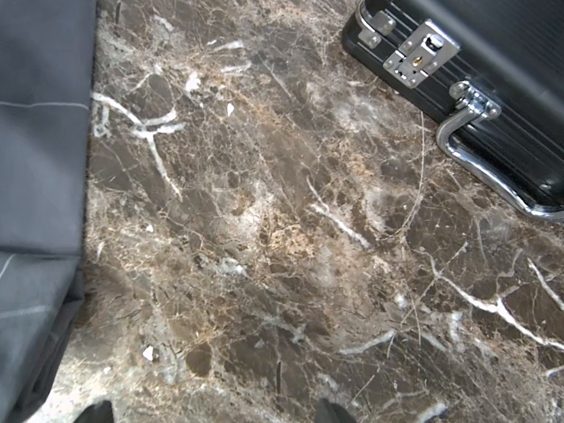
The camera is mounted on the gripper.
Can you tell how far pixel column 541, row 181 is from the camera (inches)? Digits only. 11.4
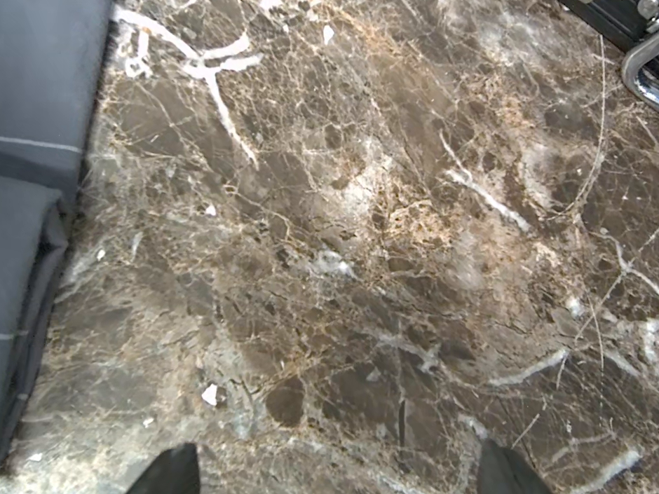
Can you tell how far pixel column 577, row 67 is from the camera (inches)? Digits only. 9.6
